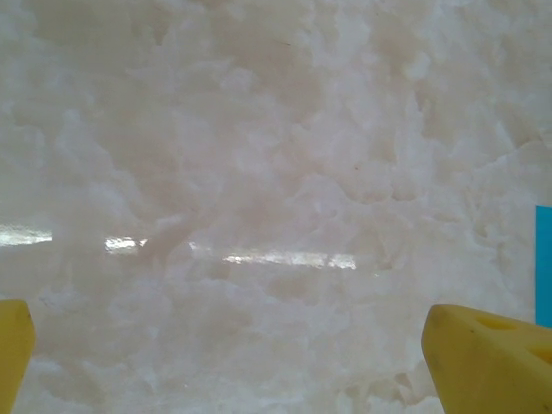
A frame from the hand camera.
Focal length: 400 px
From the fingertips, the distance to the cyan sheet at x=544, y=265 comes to 31 centimeters.
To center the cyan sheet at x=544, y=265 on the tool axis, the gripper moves 24 centimeters right and 12 centimeters down.
